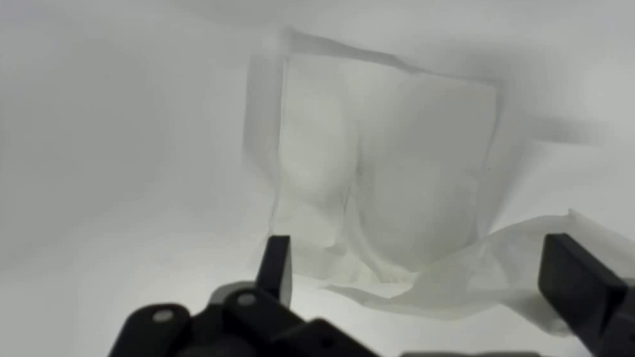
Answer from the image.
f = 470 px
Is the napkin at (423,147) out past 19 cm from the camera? Yes
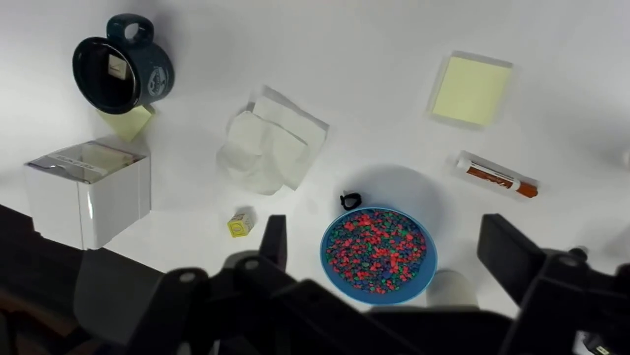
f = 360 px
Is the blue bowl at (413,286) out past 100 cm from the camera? No
